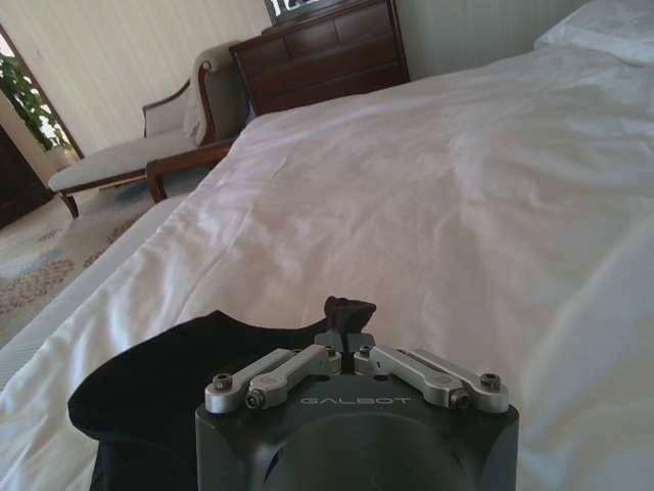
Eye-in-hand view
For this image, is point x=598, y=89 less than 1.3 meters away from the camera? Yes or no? yes
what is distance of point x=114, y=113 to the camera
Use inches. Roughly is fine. about 146 inches
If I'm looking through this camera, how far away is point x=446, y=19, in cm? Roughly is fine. about 287 centimeters
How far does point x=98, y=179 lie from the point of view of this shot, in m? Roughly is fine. about 3.29 meters
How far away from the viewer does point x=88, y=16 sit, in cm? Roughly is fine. about 328 centimeters
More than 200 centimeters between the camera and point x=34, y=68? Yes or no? yes
